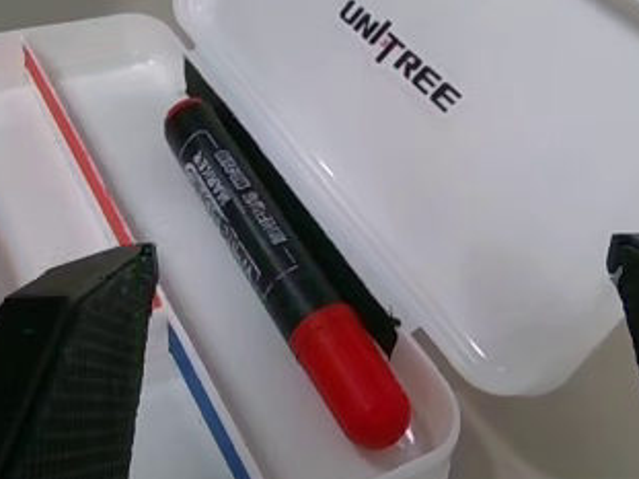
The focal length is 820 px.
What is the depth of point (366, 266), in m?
0.18
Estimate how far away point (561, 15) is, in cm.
15.9
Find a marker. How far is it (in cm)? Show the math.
Pixel: (329, 342)
Endpoints: (257, 291), (311, 257)
Size in the image = √((311 - 257)² + (291 - 257)²) = 64 px
Physical size ≈ 1.4 cm
Depth = focal length · physical size / size in the image = 820 · 1.4 / 64 = 17.9 cm
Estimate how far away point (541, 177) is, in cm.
15.9
